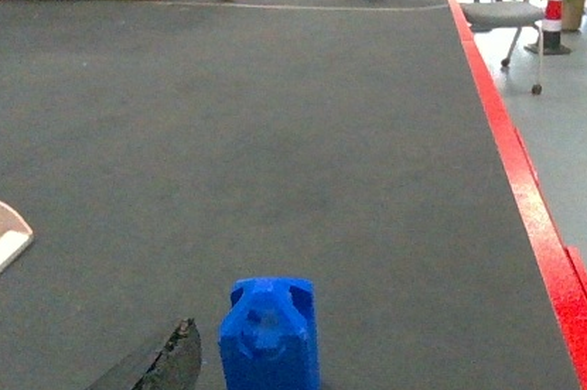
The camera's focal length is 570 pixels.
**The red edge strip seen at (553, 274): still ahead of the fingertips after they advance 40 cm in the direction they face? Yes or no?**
No

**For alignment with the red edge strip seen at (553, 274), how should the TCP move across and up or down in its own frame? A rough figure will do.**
It's 0.13 m right and 0.22 m down.

